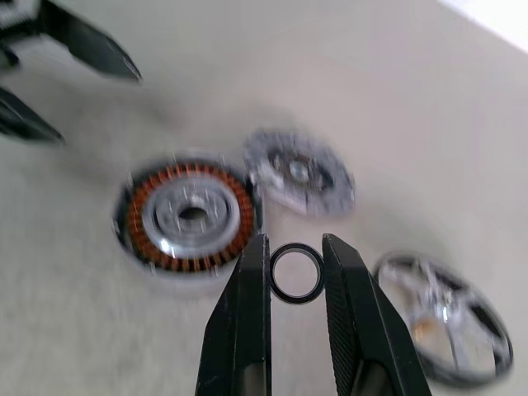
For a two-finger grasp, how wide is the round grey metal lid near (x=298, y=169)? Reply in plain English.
Width-wise, the round grey metal lid near (x=298, y=169) comes in at 0.087m.
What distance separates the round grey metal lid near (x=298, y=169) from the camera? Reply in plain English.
The distance between the lens and the round grey metal lid near (x=298, y=169) is 0.234m.
